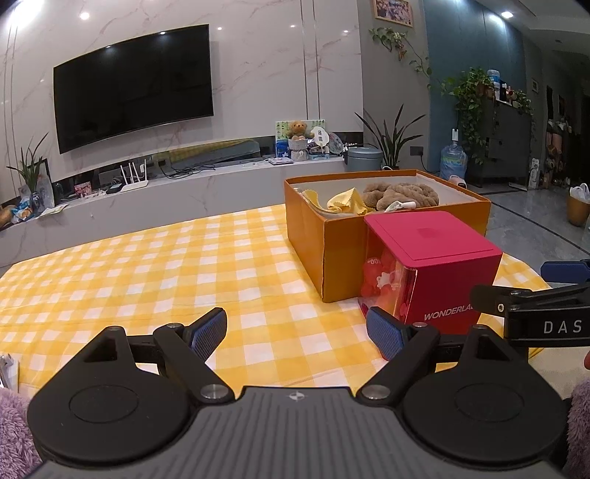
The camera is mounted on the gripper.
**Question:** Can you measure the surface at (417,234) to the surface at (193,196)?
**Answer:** 1.62 metres

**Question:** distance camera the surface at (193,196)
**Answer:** 1.64 metres

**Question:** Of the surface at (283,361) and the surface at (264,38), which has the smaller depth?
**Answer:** the surface at (283,361)

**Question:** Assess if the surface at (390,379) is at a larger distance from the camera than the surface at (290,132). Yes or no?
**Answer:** no

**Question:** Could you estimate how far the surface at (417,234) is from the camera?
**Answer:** 0.25 metres

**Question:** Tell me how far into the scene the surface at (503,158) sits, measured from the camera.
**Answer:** 2.22 metres

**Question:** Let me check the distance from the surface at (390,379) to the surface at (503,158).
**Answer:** 3.22 metres

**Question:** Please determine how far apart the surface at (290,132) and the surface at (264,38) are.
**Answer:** 0.75 metres

